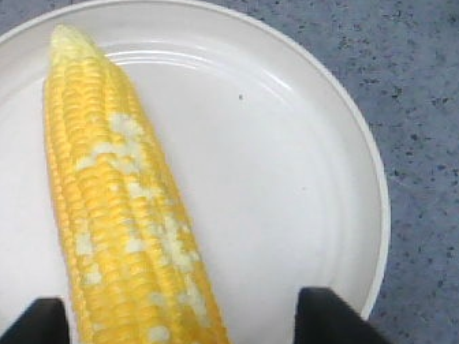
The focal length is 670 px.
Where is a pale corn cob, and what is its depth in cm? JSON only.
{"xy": [155, 340], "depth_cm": 20.5}
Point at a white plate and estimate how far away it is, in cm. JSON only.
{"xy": [267, 141], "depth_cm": 28.8}
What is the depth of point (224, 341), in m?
0.221
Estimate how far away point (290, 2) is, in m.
0.334
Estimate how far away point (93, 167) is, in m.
0.241
